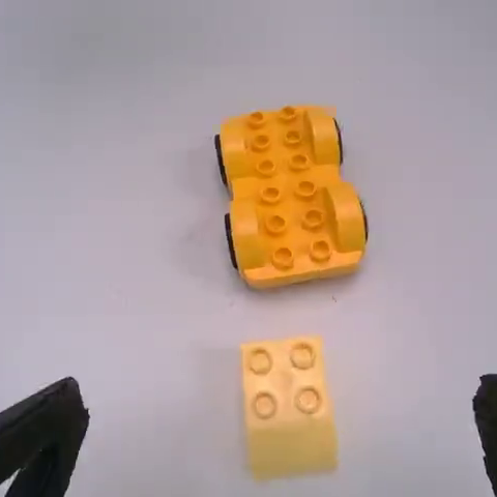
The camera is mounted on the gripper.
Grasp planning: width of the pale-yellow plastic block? 3.2 centimetres
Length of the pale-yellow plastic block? 5.1 centimetres
